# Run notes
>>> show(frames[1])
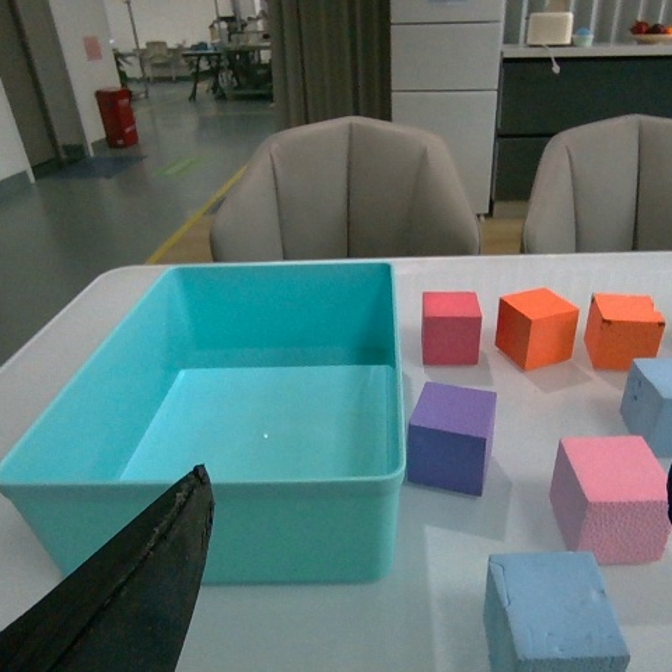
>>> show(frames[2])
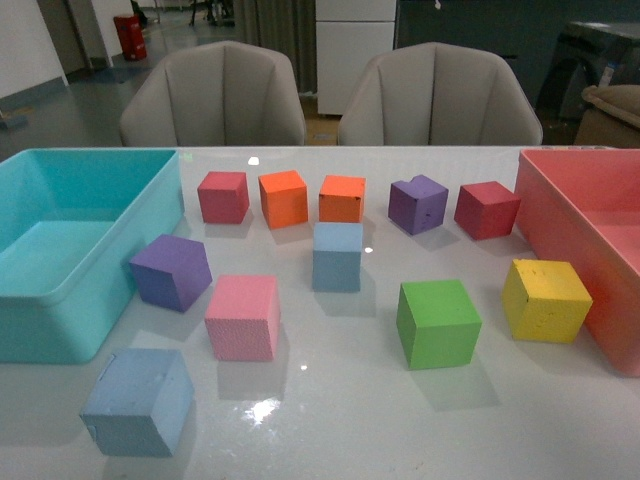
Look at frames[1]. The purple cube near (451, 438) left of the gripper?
Nope
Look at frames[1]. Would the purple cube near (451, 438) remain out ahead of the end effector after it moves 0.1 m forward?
Yep
